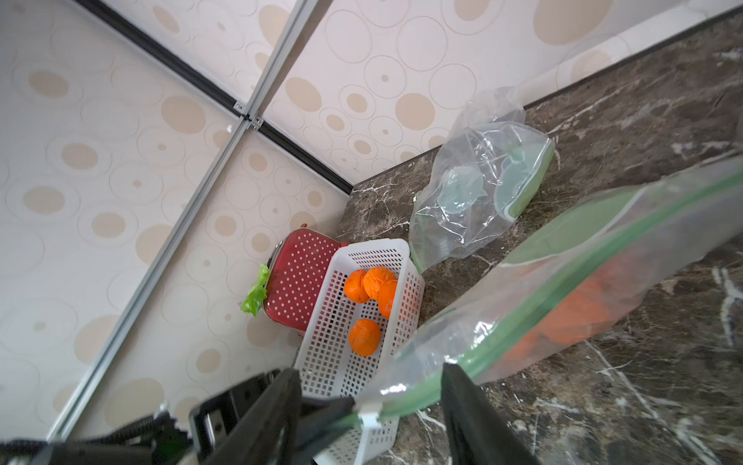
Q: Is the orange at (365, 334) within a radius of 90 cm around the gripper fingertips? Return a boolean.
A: True
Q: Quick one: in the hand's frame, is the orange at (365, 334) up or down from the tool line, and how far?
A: 31.1 cm down
